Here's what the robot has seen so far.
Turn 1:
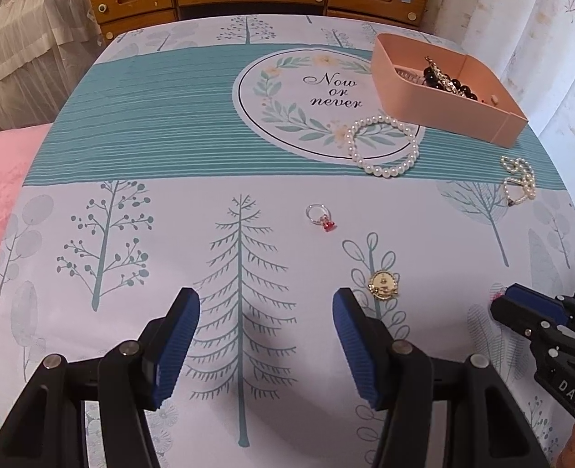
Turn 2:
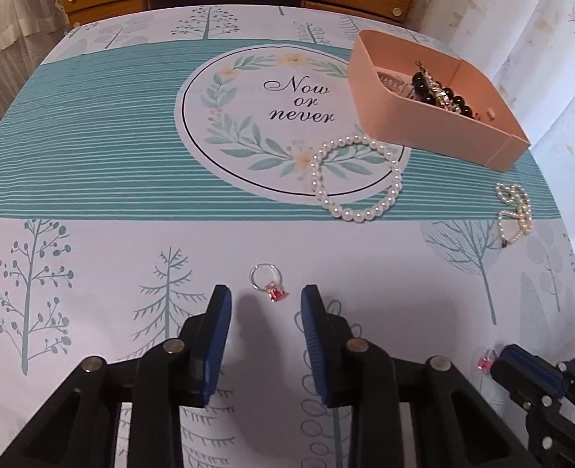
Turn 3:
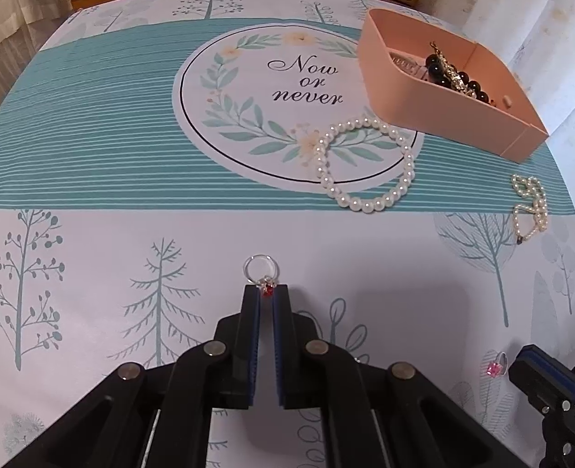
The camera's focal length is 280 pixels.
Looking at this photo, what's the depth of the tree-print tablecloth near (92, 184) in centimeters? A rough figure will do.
14
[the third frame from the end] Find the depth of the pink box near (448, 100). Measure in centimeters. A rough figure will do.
21
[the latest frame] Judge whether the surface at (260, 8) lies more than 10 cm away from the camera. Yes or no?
Yes.
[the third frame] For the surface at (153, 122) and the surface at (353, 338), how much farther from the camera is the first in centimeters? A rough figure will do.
3
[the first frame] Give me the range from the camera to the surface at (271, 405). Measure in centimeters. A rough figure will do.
14
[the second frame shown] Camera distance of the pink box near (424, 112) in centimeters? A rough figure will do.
18
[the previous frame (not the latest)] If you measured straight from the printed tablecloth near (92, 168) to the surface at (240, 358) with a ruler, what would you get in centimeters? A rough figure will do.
16
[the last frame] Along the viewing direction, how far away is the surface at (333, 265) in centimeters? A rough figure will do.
15
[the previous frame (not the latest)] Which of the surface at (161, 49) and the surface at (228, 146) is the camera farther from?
surface at (161, 49)
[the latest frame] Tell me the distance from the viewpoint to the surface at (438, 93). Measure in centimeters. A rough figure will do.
15
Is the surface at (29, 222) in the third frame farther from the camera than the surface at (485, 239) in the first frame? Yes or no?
No.
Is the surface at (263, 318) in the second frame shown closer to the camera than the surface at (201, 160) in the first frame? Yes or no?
Yes.
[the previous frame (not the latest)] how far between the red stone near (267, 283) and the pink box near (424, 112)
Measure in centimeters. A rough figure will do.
17
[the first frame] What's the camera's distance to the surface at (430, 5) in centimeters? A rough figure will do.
60
